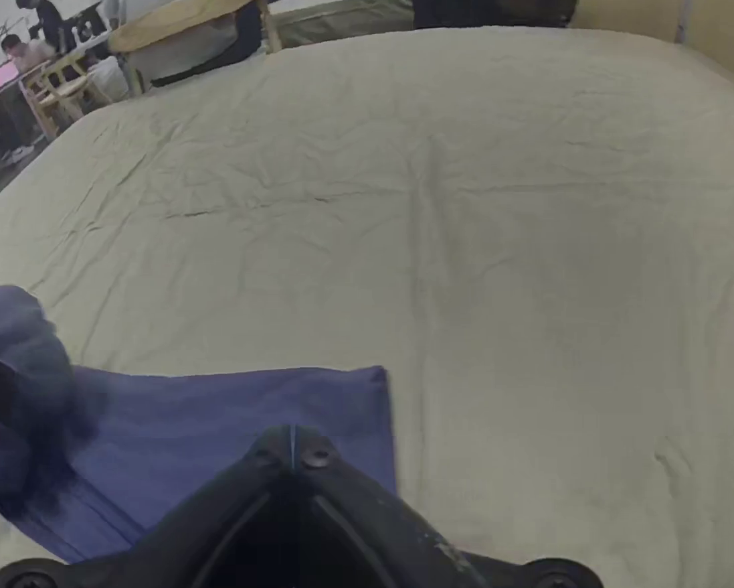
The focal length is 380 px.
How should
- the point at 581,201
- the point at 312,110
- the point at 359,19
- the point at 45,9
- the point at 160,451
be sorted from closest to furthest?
the point at 160,451
the point at 581,201
the point at 312,110
the point at 359,19
the point at 45,9

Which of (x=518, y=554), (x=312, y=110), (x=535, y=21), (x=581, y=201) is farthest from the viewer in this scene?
(x=535, y=21)

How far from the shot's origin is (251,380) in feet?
0.86

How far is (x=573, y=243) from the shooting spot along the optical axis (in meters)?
0.31

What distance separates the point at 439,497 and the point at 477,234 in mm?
218

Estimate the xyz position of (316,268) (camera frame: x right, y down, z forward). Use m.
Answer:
(-0.043, -0.022, 0.325)

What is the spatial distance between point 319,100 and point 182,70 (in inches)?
27.20

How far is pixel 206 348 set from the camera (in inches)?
11.21

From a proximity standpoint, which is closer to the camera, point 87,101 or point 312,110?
point 312,110

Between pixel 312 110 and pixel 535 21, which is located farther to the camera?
pixel 535 21

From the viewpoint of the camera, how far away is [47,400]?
0.19 meters

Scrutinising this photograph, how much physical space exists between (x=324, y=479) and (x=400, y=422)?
0.522 feet

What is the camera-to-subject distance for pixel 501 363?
0.818 feet

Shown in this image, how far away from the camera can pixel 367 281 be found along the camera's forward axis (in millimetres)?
310

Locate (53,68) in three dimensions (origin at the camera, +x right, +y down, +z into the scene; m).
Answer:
(-2.427, -1.795, 1.922)

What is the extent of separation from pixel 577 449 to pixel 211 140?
607 millimetres

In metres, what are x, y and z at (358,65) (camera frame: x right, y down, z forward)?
(-0.003, -0.457, 0.675)

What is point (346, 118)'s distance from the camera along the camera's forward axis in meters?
0.51

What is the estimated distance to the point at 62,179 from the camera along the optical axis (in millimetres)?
575

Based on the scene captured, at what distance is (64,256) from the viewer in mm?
399

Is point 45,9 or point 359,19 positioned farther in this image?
point 45,9

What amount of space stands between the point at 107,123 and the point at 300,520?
1072 millimetres

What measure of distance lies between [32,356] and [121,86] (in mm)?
4048
